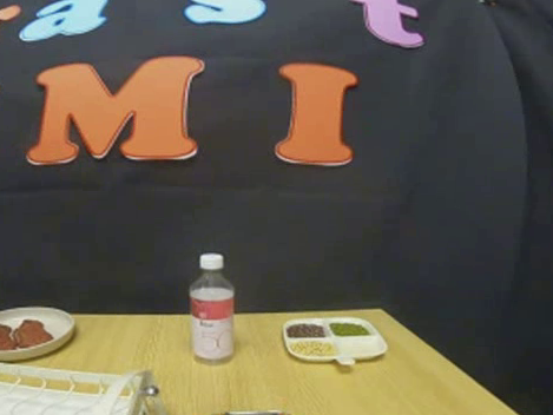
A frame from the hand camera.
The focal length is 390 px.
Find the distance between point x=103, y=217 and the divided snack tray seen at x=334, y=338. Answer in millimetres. About 488 millimeters
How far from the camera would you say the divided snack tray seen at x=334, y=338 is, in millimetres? About 581 millimeters
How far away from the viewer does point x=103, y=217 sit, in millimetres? About 680 millimeters
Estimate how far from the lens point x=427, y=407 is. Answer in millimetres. About 384 millimeters
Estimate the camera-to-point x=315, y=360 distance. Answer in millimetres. About 516 millimeters
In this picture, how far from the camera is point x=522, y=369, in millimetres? About 725 millimeters
